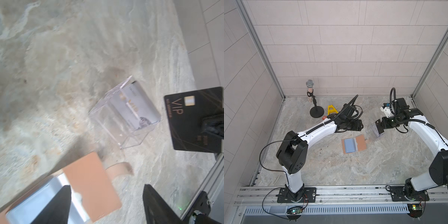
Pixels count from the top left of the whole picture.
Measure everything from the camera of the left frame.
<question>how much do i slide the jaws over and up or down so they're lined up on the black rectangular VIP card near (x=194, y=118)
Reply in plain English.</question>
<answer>Needs 109 millimetres to the right and 16 millimetres up to point at the black rectangular VIP card near (x=194, y=118).</answer>
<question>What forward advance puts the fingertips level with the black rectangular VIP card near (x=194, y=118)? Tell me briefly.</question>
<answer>78 millimetres.</answer>
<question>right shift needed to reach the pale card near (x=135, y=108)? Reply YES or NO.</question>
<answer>YES</answer>
